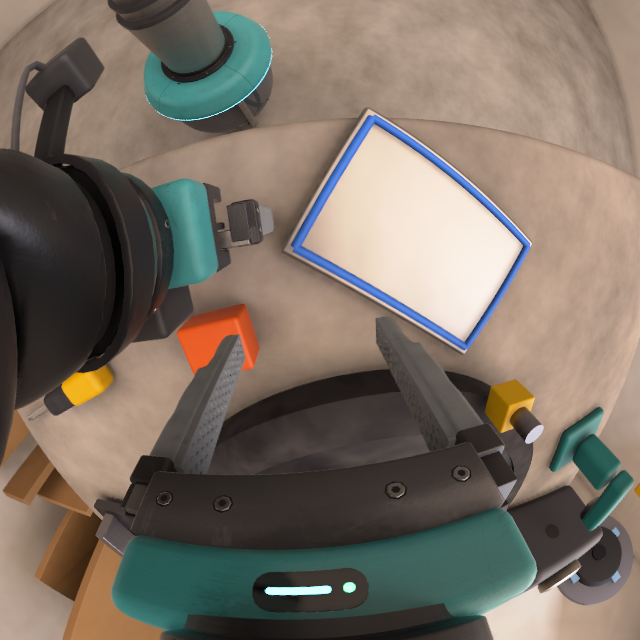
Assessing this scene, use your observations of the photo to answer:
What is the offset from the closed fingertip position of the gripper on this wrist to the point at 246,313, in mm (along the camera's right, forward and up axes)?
(-59, 80, 17)

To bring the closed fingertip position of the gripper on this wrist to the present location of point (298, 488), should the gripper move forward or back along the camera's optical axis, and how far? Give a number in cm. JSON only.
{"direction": "back", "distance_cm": 11.4}

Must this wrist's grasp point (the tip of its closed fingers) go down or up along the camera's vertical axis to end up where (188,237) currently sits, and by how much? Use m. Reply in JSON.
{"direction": "up", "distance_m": 0.040}

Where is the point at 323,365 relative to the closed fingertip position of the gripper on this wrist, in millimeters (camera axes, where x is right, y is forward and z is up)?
(10, 116, -35)

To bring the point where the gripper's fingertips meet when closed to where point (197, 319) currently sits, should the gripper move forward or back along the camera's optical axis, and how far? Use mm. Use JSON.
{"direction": "forward", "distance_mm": 69}

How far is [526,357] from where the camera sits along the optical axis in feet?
0.99

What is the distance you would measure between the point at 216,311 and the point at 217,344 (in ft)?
0.12

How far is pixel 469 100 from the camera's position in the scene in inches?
31.76

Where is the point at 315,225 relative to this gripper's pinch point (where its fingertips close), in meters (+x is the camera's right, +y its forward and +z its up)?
(0.003, 0.055, 0.088)

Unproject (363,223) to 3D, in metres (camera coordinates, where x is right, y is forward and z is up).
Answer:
(0.036, 0.224, 0.080)

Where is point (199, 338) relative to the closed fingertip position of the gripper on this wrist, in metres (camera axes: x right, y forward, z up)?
(-0.095, 0.055, -0.004)

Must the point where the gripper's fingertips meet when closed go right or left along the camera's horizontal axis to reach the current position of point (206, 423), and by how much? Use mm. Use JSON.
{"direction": "left", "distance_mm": 37}

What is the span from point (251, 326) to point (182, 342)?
6.5cm

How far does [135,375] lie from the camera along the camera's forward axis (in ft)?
0.91

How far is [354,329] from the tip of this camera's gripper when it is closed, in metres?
0.11

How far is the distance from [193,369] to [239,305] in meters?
0.07

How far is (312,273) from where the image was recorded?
0.818ft

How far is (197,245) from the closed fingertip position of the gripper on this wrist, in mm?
93

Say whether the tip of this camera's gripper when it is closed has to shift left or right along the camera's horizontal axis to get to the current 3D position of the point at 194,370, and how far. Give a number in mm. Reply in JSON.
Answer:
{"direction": "left", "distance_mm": 106}

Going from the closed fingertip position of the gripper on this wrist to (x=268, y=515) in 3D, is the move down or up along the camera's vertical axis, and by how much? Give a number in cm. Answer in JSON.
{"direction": "down", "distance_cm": 2.8}
